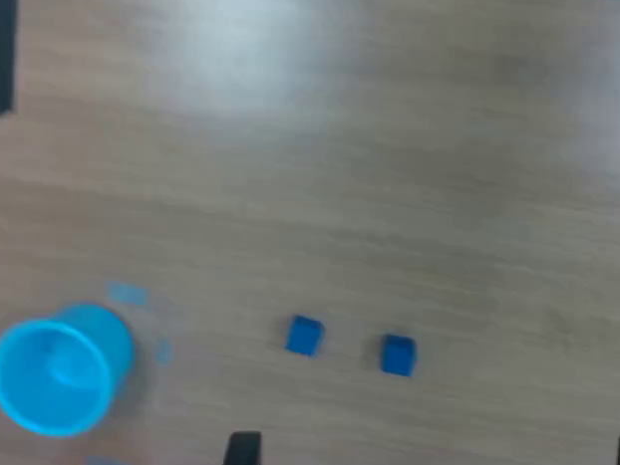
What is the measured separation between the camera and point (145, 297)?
21.51 inches

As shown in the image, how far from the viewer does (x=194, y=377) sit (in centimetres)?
55.9

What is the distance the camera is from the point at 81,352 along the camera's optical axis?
0.555 metres

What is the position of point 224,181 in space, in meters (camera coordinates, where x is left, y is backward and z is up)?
(0.073, -0.521, 0.044)

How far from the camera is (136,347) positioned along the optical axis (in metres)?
0.557

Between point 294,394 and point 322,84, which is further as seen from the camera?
point 294,394

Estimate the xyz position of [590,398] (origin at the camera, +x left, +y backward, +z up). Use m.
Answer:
(-0.245, -0.538, -0.146)

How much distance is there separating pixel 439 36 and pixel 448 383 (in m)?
0.297

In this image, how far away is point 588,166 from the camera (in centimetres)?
49.9

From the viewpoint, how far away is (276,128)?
1.670 ft

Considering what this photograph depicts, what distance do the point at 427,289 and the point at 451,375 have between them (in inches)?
3.26

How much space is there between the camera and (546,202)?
50.7 cm

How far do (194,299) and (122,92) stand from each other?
0.188 meters

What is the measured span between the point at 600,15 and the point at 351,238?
0.260m

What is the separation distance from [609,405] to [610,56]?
0.973 feet

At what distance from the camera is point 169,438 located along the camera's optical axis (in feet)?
1.879

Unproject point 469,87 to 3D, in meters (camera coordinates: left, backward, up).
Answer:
(-0.128, -0.492, 0.117)

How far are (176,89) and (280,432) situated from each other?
32.0 cm

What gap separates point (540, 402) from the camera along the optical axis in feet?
1.778

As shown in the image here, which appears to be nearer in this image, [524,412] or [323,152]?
[323,152]

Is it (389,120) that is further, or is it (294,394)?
(294,394)
